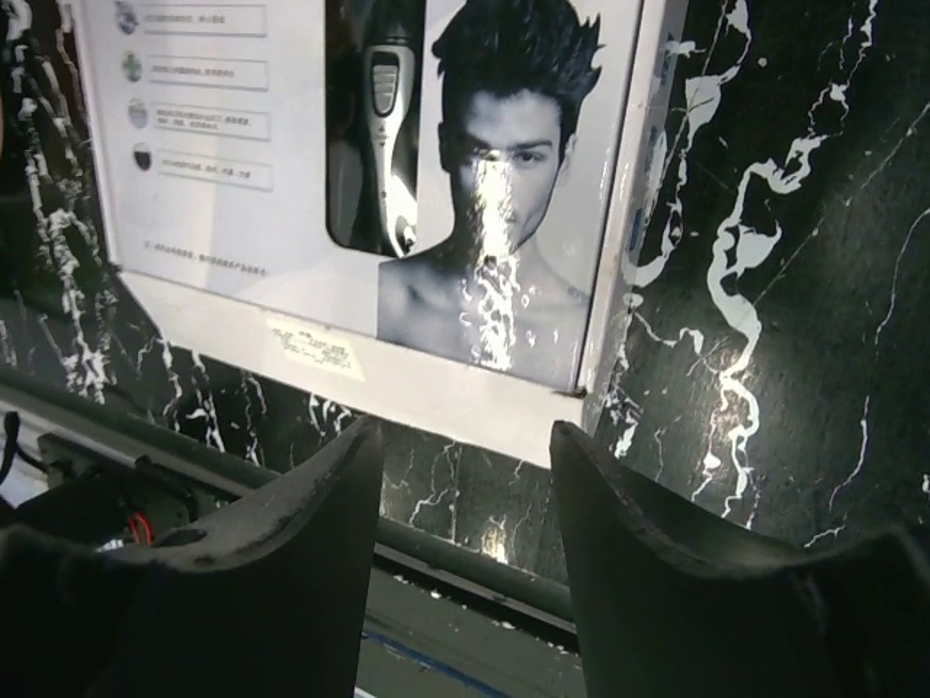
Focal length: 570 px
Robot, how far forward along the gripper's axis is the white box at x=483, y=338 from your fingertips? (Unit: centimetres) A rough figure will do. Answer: 7 centimetres
